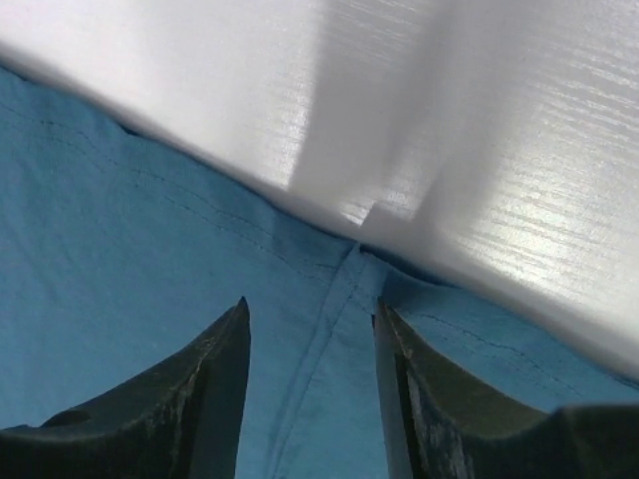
Q1. i need the depth for the surface at 306,125
[meters]
A1. Roughly 0.143 meters.

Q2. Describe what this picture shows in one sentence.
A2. A piece of blue-teal fabric with stitched seams lies on a shiny, light grey surface, with two dark gripper fingers reaching in from the bottom of the view.

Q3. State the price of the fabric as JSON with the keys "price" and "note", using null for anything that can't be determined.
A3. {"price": null, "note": "The price of the fabric can't be told from the photo."}

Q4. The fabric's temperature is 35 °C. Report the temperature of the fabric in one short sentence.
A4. The fabric's temperature is 35 °C.

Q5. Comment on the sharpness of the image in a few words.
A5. Somewhat soft and slightly blurry.

